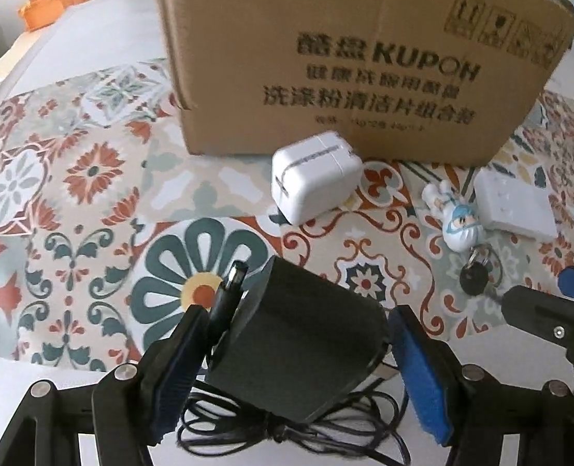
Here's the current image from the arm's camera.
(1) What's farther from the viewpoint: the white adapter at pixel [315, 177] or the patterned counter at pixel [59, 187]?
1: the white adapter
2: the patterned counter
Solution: 2
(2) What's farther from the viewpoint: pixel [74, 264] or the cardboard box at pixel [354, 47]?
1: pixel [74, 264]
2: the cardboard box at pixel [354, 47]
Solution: 1
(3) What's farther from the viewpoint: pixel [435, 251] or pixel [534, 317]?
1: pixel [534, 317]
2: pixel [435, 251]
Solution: 2
